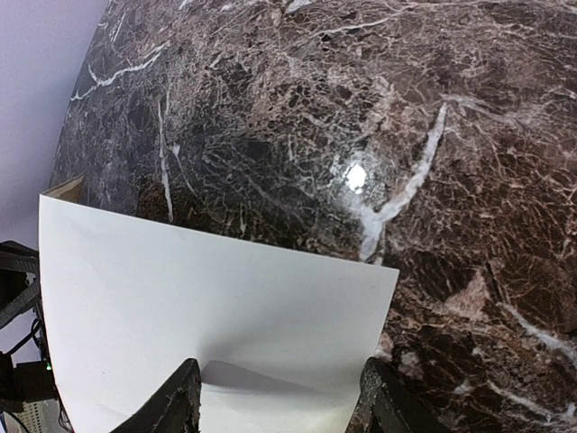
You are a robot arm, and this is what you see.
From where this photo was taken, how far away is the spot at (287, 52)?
12.6 centimeters

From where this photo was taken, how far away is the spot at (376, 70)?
10.1 centimeters

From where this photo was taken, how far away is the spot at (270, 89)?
13.0 centimeters

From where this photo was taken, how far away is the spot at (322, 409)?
9.9 centimeters

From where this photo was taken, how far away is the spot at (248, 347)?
10.4 centimeters

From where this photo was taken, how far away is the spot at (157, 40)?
20.5 centimeters

